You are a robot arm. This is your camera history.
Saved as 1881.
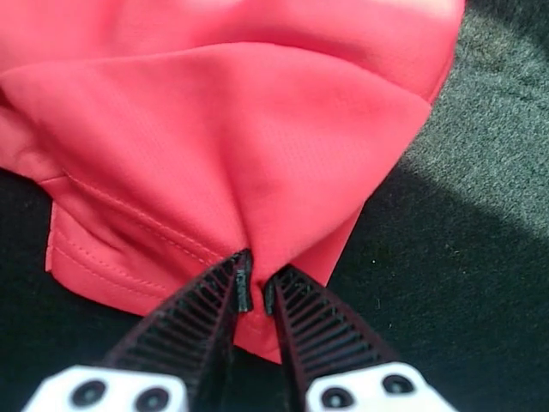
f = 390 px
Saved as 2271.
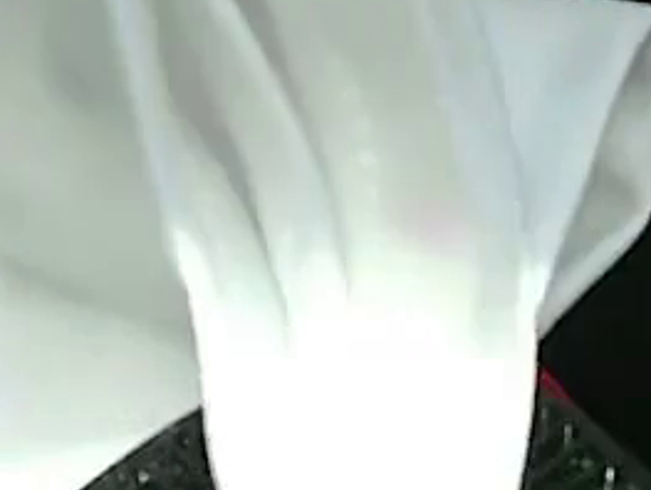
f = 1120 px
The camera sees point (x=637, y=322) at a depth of 224mm.
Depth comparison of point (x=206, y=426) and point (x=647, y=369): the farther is point (x=647, y=369).
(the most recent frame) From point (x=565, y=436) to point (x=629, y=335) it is 109mm.
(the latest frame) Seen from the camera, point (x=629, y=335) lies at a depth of 224mm.
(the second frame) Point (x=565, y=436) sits 121mm from the camera.
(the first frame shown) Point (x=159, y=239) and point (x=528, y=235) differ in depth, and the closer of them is point (x=159, y=239).
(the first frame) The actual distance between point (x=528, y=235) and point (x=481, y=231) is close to 26mm.
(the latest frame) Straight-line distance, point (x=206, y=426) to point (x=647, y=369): 129mm.
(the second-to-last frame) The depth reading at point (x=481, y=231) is 190mm.
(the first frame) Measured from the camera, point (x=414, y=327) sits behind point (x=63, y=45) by 44mm.
